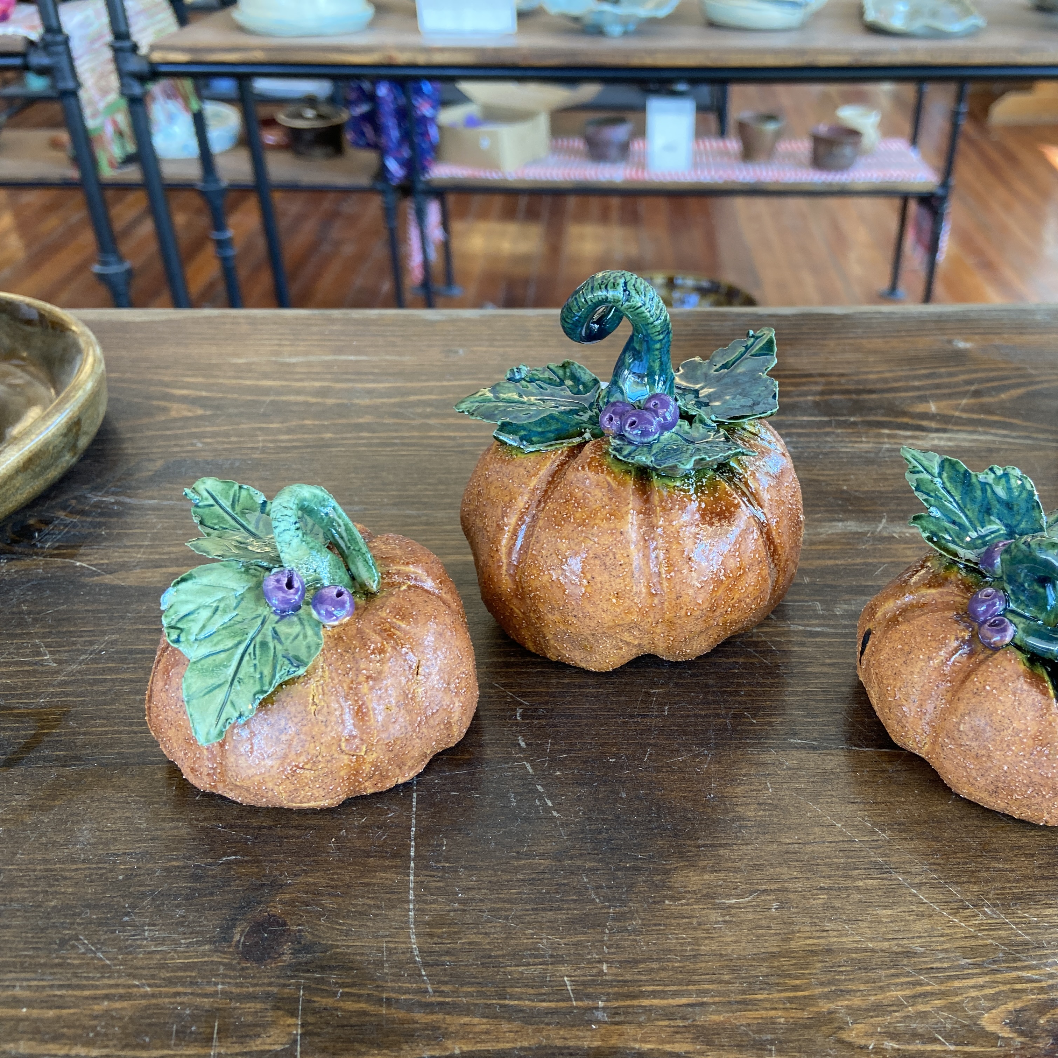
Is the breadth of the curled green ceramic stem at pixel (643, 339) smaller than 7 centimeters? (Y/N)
Y
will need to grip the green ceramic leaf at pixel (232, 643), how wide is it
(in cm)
4.2 centimeters
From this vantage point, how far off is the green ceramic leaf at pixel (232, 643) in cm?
44.0 centimeters
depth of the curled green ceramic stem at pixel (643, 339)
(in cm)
48.8 centimeters
